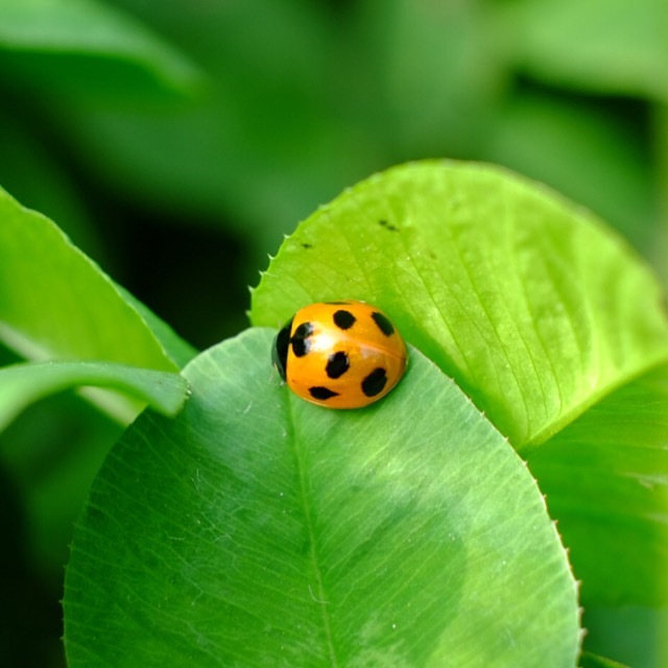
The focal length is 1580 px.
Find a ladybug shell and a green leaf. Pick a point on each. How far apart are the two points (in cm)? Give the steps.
Ladybug shell: pixel (340, 354), depth ≈ 8.5 cm
Green leaf: pixel (314, 533), depth ≈ 7.9 cm
Difference across the image ≈ 0.9 cm
Depth difference = 8.5 − 7.9 = 0.6 cm
Distance = √(difference across the image² + depth difference²) = √(0.9² + 0.6²) = 1.1 cm
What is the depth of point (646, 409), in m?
0.078
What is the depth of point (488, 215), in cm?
7.5
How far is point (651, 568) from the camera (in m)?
0.090
